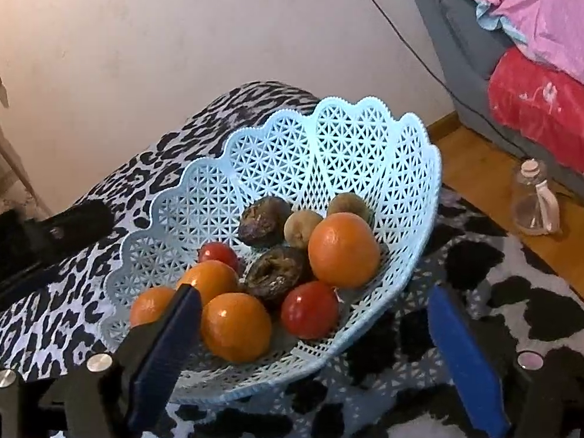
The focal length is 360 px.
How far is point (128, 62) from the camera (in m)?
1.089
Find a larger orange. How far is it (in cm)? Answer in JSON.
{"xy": [343, 250], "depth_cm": 17.0}
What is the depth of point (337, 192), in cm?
24.9
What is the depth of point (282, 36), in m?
1.180
